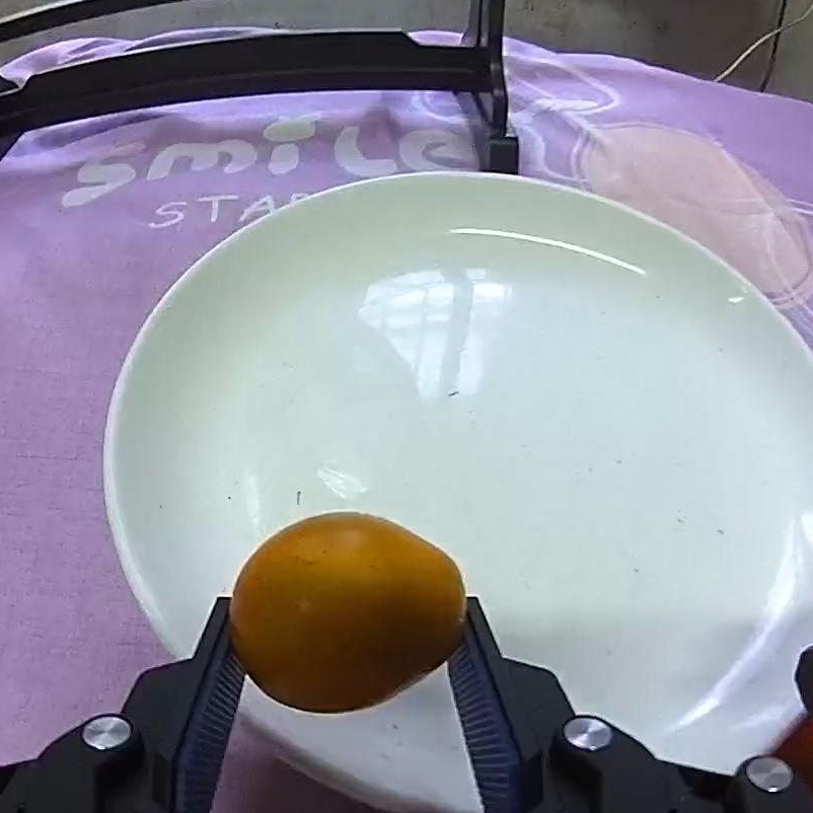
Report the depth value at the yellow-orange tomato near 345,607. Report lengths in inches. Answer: About 3.8 in
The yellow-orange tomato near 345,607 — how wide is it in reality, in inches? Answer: About 1.5 in
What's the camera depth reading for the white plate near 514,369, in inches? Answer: About 8.9 in
